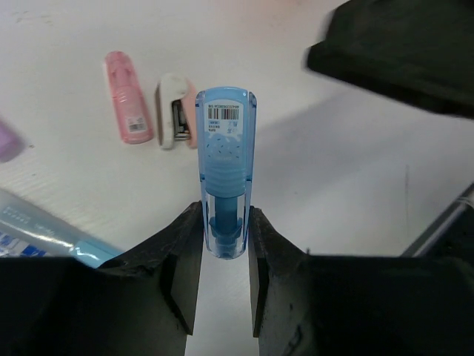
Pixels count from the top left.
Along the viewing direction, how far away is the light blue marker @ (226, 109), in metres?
0.124 metres
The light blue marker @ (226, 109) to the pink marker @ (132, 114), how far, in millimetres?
153 millimetres
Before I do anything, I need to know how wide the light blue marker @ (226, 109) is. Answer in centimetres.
2.4 centimetres
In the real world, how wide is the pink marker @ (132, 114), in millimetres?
26 millimetres
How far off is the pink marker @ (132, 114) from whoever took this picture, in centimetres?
24.8 centimetres
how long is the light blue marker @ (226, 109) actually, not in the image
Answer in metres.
0.085 metres
